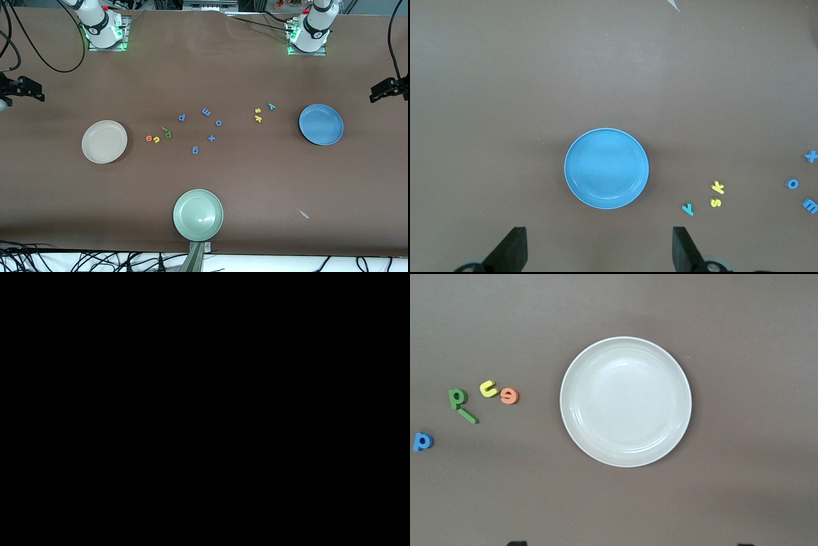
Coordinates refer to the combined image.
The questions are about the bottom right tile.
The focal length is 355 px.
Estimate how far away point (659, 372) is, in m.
0.537
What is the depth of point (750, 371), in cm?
53.4
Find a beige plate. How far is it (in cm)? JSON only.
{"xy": [627, 400], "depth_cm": 55.0}
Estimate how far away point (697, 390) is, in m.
0.545
